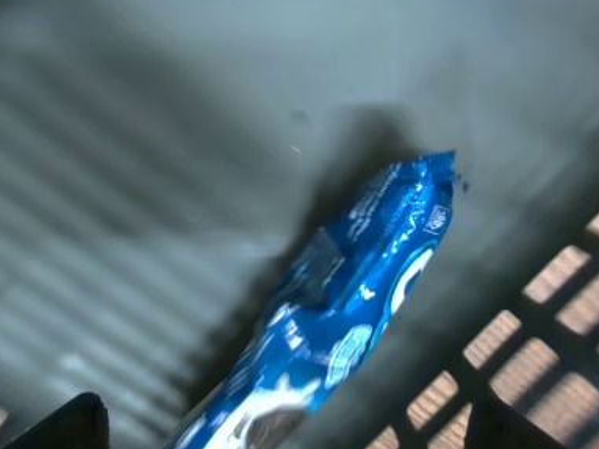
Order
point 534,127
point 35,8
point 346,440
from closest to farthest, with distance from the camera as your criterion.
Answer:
point 35,8 → point 534,127 → point 346,440

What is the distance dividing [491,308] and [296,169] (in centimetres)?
10.4

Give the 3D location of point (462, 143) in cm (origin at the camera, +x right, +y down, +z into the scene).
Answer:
(6.9, -3.4, 22.0)

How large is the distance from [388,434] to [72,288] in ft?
0.514

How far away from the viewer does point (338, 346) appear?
0.599 ft

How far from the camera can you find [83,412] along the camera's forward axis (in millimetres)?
82

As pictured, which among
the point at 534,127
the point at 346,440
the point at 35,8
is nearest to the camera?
the point at 35,8

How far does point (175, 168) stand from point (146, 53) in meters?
0.047

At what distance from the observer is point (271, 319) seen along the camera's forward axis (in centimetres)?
19.4

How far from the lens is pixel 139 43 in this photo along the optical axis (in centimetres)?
20.3

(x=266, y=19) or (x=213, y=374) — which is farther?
(x=213, y=374)

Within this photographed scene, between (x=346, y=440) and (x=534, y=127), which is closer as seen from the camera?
(x=534, y=127)

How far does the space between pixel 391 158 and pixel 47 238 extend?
0.505ft

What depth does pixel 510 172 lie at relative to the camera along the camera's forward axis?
0.727ft

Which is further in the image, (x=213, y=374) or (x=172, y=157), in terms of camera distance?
(x=213, y=374)

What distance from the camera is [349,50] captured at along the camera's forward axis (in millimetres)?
209

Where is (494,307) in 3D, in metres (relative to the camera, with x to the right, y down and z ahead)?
(0.084, 0.036, 0.222)

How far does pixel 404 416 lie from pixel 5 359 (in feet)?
0.613

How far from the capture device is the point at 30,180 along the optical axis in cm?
21.2

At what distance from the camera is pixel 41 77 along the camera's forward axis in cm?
20.2

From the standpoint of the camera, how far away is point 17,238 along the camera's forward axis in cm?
21.8

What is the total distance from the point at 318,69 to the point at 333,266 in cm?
8.2

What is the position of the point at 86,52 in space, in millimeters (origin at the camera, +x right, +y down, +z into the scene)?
(-85, -69, 201)
